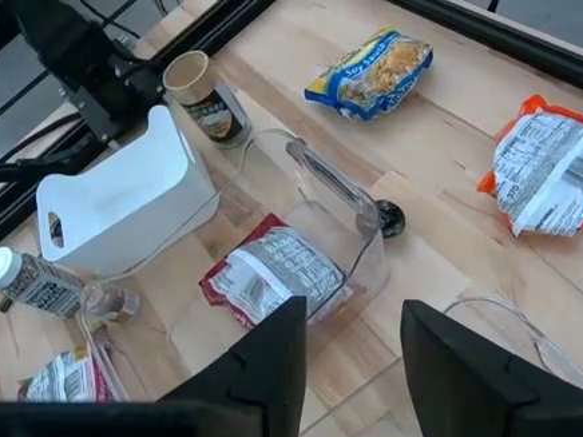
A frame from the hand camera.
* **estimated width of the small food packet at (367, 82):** 118 mm
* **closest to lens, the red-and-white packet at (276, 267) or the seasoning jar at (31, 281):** The red-and-white packet
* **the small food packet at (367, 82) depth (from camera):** 481 mm
